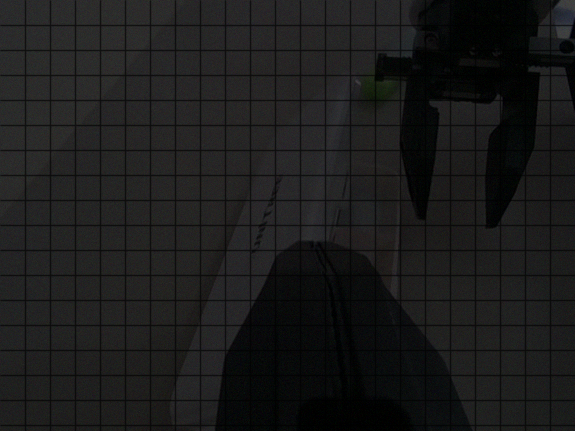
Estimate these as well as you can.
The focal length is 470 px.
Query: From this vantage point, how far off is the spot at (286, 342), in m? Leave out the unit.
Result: 0.063
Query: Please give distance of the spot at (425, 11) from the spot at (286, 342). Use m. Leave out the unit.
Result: 0.235
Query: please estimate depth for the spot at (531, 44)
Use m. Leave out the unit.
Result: 0.216
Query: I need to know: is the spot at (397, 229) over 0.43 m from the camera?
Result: no
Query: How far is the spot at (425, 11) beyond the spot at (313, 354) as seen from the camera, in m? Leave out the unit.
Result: 0.186
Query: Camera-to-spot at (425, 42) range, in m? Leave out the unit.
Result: 0.233
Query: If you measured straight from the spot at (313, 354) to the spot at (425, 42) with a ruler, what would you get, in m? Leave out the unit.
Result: 0.211
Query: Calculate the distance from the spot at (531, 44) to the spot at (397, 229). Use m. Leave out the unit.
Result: 0.127
